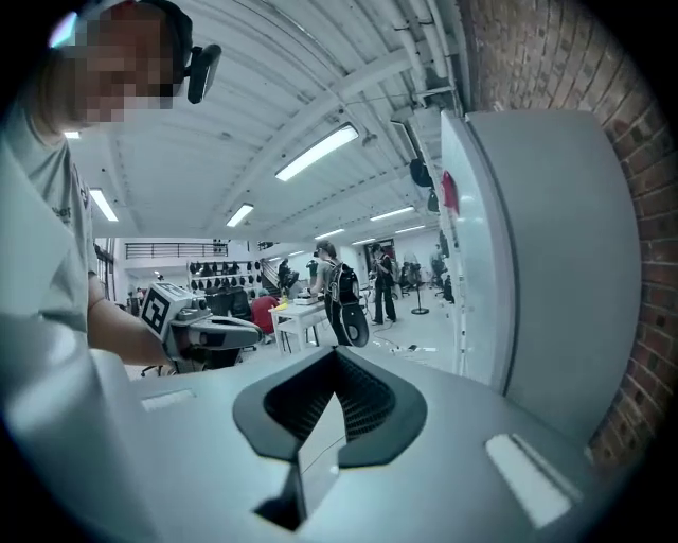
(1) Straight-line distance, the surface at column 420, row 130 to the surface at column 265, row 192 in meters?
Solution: roughly 2.96 m
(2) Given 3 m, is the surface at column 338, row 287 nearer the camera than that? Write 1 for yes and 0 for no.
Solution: 1
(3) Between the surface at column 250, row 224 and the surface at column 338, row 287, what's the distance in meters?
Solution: The distance is about 3.41 m.
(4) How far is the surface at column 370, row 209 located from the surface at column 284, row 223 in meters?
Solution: About 2.44 m, straight-line.
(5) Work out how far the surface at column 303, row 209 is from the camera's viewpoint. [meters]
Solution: Roughly 4.04 m from the viewpoint.
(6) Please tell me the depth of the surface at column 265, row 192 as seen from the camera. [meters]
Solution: 2.87 m, roughly.
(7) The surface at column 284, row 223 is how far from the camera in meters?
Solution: Approximately 4.34 m.
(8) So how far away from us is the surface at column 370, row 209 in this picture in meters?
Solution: Roughly 4.25 m.
